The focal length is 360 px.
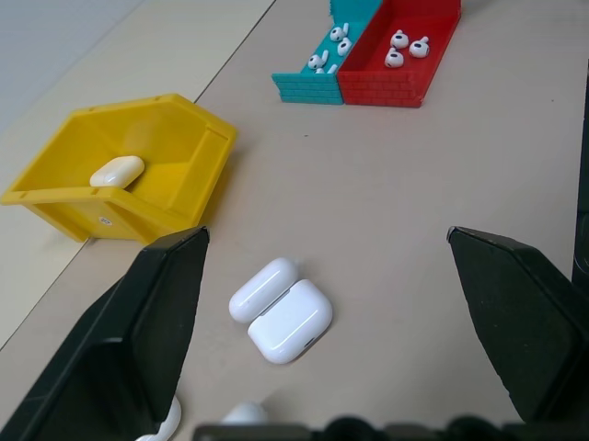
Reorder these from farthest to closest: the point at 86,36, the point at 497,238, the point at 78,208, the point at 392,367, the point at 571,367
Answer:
1. the point at 86,36
2. the point at 78,208
3. the point at 392,367
4. the point at 497,238
5. the point at 571,367

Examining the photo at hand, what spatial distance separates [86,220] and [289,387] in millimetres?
230

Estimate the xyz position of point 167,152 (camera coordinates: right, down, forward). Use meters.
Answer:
(-0.126, -0.069, 0.360)

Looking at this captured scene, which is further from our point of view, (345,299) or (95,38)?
(95,38)

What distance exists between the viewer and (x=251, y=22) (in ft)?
1.70

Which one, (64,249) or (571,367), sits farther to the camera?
(64,249)

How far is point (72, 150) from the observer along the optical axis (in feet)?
1.16

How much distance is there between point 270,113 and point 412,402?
284mm

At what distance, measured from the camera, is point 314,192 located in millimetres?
281

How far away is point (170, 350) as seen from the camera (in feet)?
0.24

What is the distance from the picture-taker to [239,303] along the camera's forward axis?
0.22 metres

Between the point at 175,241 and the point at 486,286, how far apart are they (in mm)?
73

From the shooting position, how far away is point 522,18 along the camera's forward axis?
31.6cm

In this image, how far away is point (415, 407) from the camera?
175 mm

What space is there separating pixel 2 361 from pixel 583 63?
514 millimetres

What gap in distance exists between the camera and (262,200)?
295mm

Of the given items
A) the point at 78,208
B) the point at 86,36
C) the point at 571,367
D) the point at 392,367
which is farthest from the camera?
the point at 86,36

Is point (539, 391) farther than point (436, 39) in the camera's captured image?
No

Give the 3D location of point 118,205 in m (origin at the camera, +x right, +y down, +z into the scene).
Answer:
(-0.126, -0.011, 0.259)

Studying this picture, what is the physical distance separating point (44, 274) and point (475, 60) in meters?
0.44

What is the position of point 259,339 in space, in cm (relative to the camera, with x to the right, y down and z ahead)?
(-2.0, 7.0, 21.3)

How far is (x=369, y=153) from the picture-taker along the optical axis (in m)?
0.28

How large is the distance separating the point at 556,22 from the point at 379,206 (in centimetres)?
22.9
